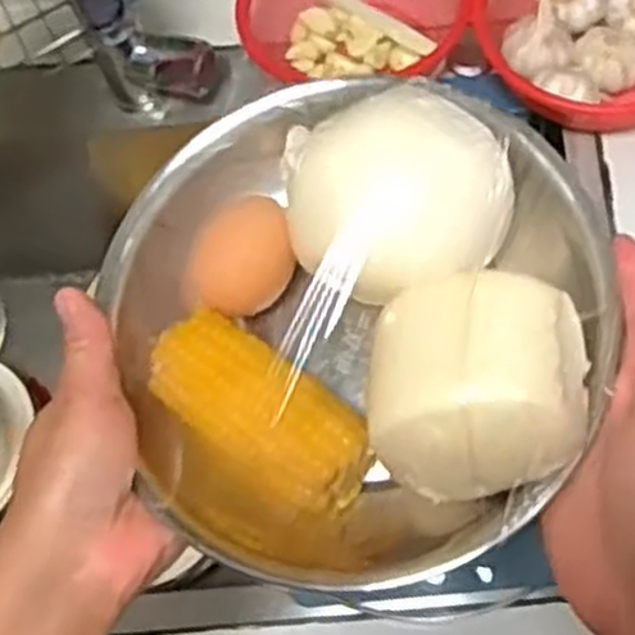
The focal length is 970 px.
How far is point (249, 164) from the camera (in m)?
0.36
